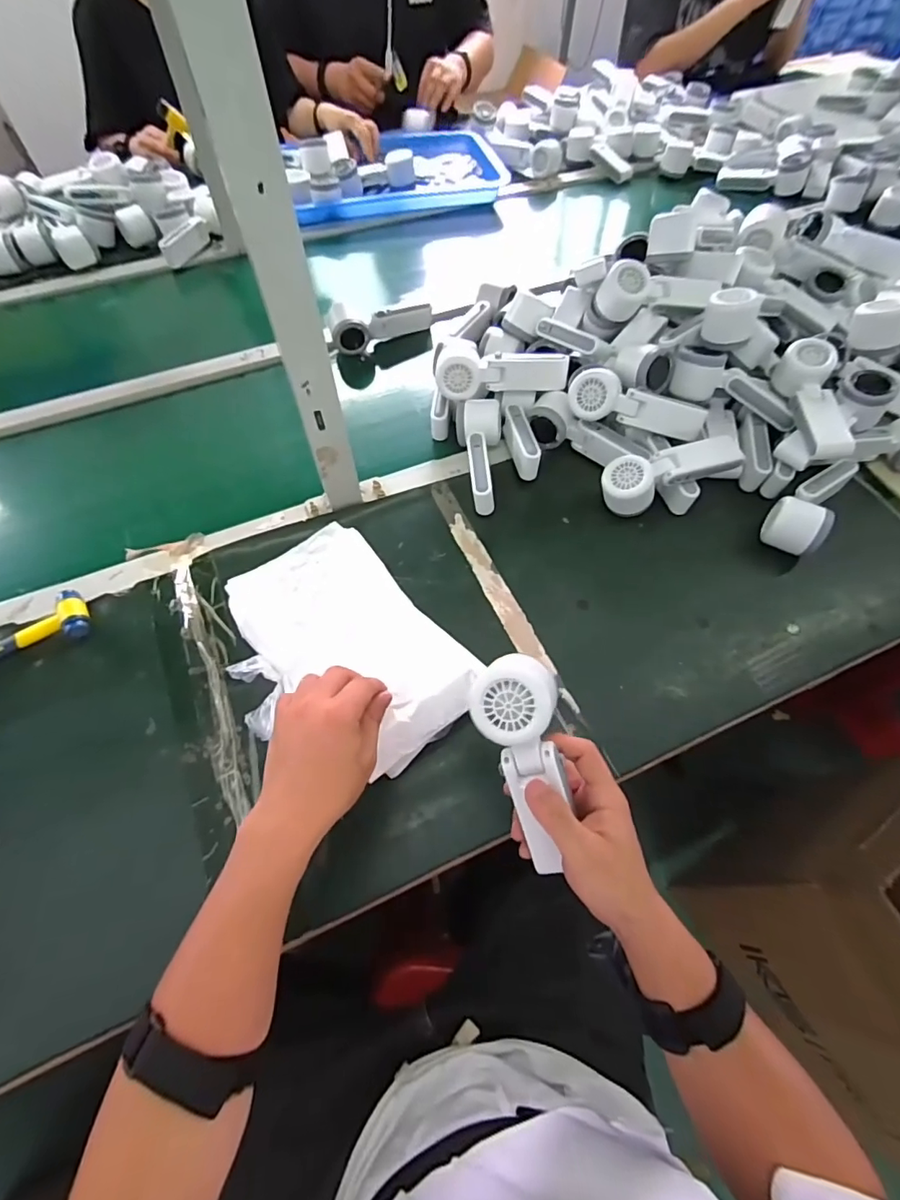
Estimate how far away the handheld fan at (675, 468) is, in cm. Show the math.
Opposite edges: (601, 491), (744, 462)
Real size ≈ 17.8 cm
Size in the image = √((744 - 601)² + (491 - 462)²) = 146 px
Focal length ≈ 510 px
Distance = focal length × real size / size in the image = 510 × 17.8 / 146 = 62.2 cm
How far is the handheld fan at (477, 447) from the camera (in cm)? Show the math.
Opposite edges: (481, 398), (481, 516)
Real size ≈ 14.9 cm
Size in the image = 516 - 398 = 118 px
Distance = focal length × real size / size in the image = 510 × 14.9 / 118 = 64.4 cm
